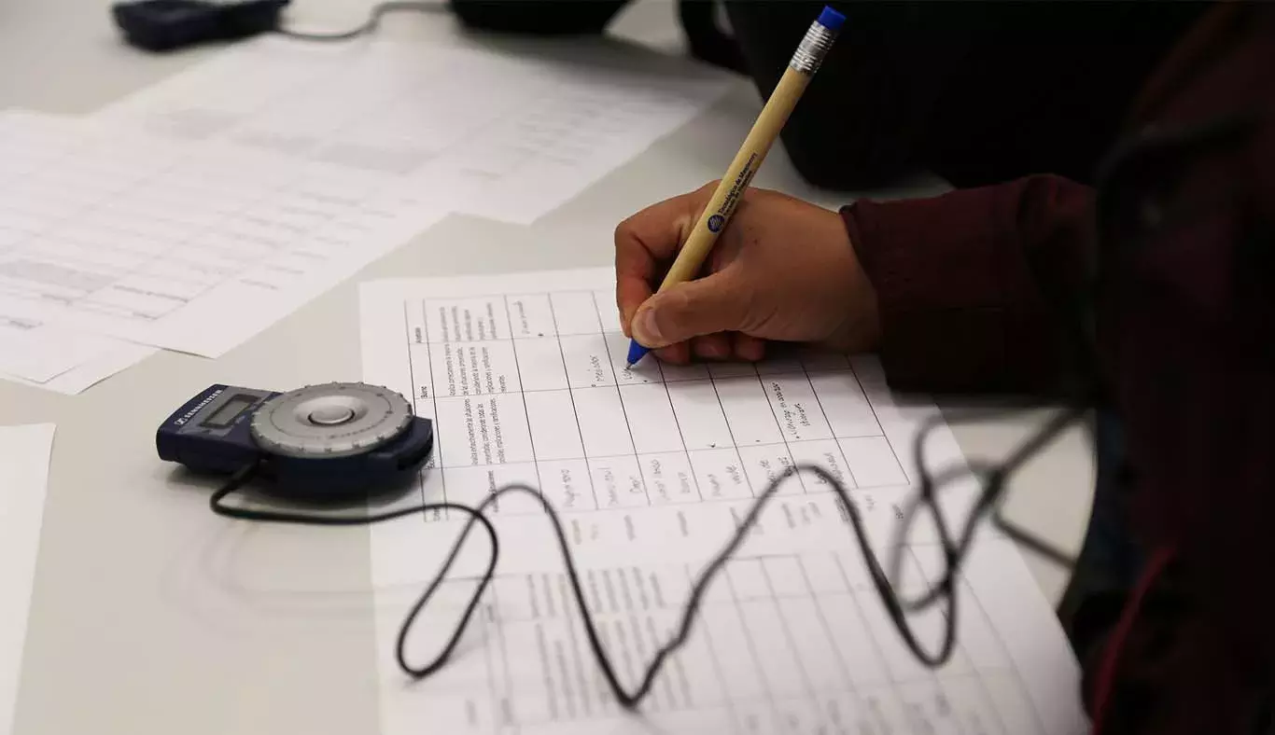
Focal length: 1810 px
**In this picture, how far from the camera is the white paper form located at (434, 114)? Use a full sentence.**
The range from the camera to the white paper form located at (434, 114) is 98.8 cm.

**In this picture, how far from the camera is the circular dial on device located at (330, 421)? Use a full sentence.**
The range from the camera to the circular dial on device located at (330, 421) is 63.7 cm.

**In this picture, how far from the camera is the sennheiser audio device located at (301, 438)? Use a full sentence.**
The range from the camera to the sennheiser audio device located at (301, 438) is 62.6 cm.

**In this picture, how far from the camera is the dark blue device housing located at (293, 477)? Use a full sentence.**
The range from the camera to the dark blue device housing located at (293, 477) is 61.9 cm.

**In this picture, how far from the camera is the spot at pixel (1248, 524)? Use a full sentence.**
The range from the camera to the spot at pixel (1248, 524) is 43.9 cm.

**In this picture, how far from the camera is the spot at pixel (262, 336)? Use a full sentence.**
The range from the camera to the spot at pixel (262, 336) is 73.5 cm.

